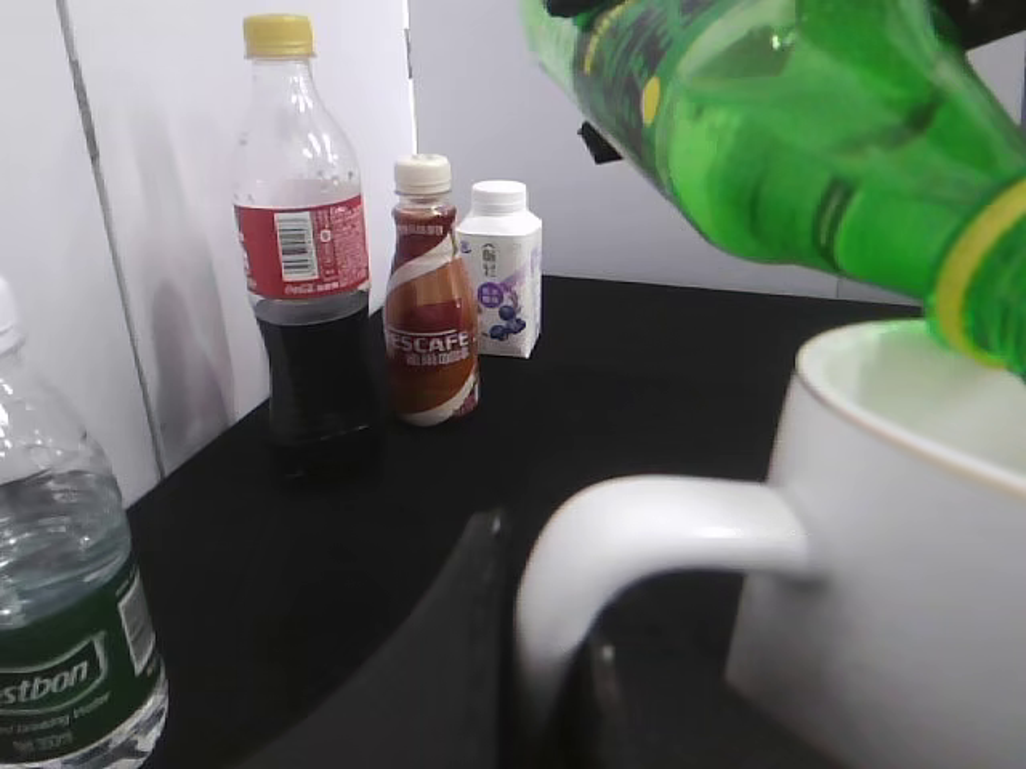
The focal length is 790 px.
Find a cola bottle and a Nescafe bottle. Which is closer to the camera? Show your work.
Cola bottle: pixel (305, 273), depth ≈ 35.5 cm
Nescafe bottle: pixel (428, 305), depth ≈ 42.7 cm
Compare the depths: 35.5 < 42.7
Closer to the camera: cola bottle
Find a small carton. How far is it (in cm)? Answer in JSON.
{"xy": [499, 265], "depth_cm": 51.4}
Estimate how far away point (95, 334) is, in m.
0.353
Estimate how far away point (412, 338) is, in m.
0.429
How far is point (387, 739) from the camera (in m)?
0.064
